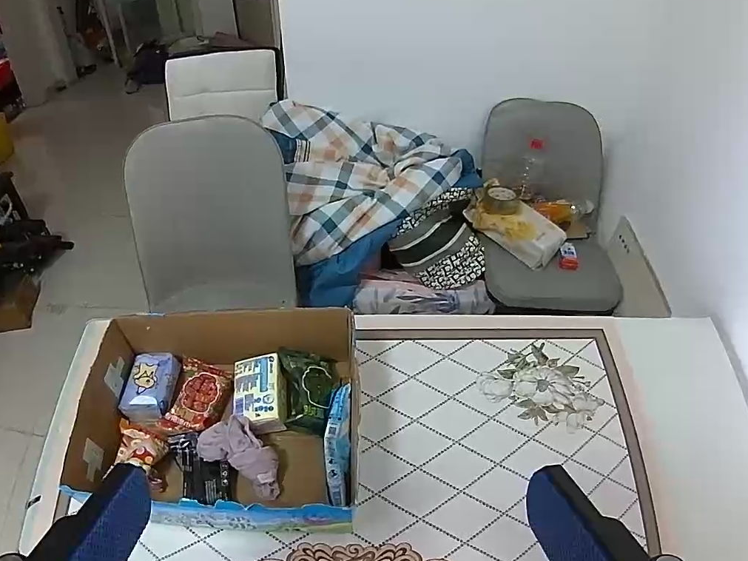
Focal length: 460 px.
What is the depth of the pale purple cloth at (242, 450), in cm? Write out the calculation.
Actual span ≈ 9.8 cm
Endpoints: (208, 427), (276, 474)
Span in pixels = √((276 − 208)² + (474 − 427)²) = 83 px
Distance from the camera = focal length × actual span ÷ span in pixels = 460 × 9.8 ÷ 83 = 54.3 cm
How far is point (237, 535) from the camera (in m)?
0.500
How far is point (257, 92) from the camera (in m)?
1.282
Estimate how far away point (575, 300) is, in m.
1.079
